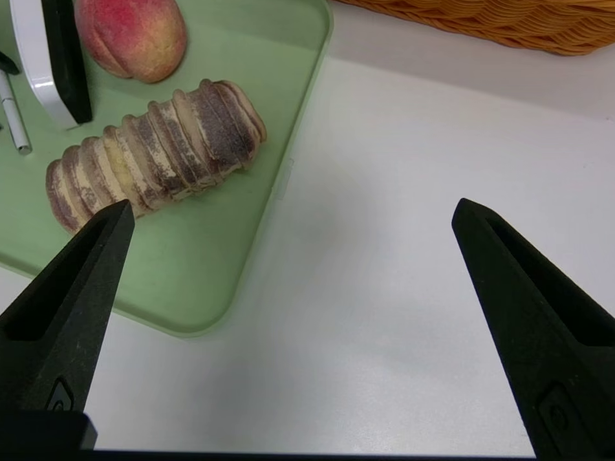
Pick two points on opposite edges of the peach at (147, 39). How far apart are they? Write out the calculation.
Physical size ~ 7.1 cm
Endpoints: (81, 39), (186, 39)
Size in pixels = 186 - 81 = 105 px
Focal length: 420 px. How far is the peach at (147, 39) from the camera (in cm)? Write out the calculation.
Distance from the camera = focal length * physical size / size in pixels = 420 * 7.1 / 105 = 28.4 cm
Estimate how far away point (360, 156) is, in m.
0.292
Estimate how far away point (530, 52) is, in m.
0.291
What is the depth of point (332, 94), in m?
0.304
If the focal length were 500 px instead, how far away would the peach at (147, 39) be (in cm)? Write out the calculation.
Distance from the camera = focal length * physical size / size in pixels = 500 * 7.1 / 105 = 33.8 cm
